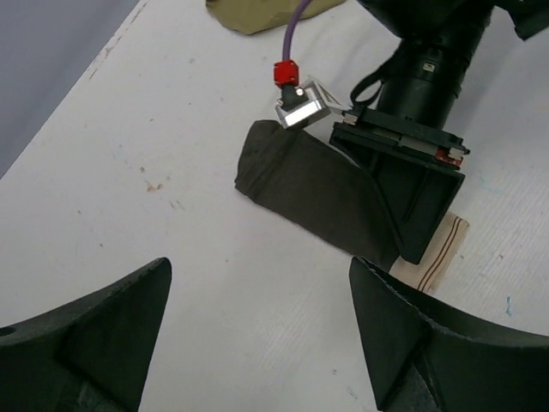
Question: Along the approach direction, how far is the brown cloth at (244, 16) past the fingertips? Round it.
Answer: 40 centimeters.

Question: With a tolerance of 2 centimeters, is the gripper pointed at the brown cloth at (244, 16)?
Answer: No.

